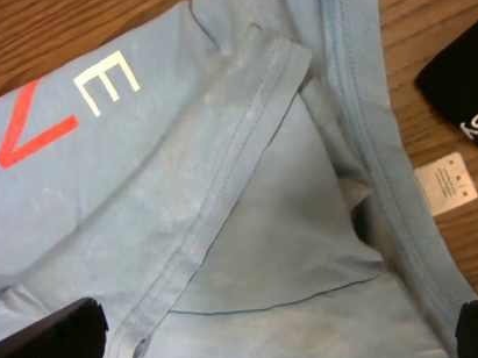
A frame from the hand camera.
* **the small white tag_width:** 0.024 m
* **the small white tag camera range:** 0.192 m
